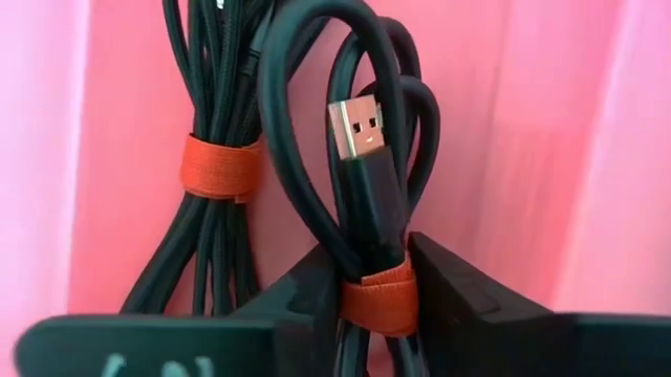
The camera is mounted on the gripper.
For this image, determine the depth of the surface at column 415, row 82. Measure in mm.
94 millimeters.

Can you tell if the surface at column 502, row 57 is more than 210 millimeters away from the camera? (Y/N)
N.

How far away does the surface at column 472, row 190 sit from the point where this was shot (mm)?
120 millimeters.

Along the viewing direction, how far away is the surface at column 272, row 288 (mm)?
68 millimeters.

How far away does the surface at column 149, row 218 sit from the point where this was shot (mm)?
119 millimeters.

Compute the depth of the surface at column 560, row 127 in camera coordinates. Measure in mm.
117 millimeters.

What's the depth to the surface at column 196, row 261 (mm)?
102 millimeters.

